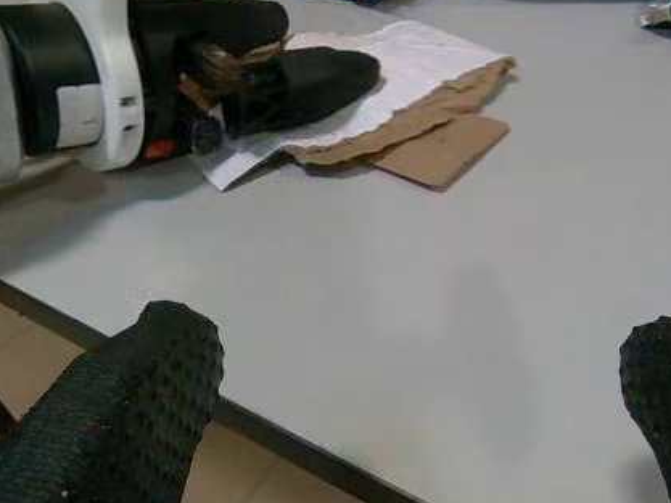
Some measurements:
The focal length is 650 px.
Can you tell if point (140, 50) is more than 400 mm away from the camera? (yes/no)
No.
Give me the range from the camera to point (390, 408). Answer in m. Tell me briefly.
Looking through the camera, point (390, 408) is about 0.165 m away.
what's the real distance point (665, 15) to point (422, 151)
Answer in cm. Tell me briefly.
The distance of point (665, 15) from point (422, 151) is about 15.3 cm.
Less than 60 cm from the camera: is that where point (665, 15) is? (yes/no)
Yes.
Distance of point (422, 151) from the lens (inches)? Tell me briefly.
In this image, the depth of point (422, 151) is roughly 9.7 in.
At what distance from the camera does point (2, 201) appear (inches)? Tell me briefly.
The distance between the lens and point (2, 201) is 9.8 in.
